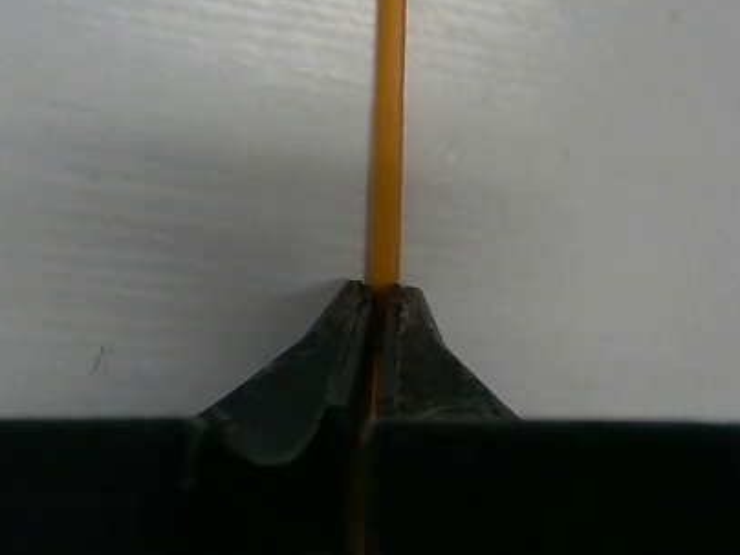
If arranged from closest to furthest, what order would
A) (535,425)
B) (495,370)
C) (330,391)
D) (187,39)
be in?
(535,425) → (330,391) → (187,39) → (495,370)

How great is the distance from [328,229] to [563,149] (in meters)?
0.052

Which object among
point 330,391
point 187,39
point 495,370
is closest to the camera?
point 330,391

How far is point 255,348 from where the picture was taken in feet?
0.495

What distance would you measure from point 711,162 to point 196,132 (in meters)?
0.109

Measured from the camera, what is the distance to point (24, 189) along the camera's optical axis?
0.138 metres

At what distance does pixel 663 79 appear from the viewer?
14.7 centimetres

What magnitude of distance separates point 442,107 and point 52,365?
9.3 centimetres

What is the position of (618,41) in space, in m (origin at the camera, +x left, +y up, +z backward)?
(-0.052, 0.049, -0.144)

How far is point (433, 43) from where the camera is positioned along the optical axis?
0.140 meters

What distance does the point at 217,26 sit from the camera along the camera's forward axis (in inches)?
5.30

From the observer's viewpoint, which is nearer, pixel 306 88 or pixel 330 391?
pixel 330 391

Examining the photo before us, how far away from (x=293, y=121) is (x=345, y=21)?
22 mm

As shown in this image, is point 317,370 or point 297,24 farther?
point 297,24

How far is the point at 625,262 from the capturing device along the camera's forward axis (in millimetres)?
156

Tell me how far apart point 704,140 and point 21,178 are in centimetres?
14.0

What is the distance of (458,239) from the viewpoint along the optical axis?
150mm

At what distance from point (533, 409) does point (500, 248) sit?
0.125ft

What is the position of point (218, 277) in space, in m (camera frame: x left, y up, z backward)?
(0.030, 0.000, -0.147)

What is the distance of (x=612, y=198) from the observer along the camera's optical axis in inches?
5.97

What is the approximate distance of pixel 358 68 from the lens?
0.139 metres

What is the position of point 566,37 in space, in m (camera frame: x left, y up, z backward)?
(-0.040, 0.049, -0.142)

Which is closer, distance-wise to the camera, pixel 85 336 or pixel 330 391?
pixel 330 391
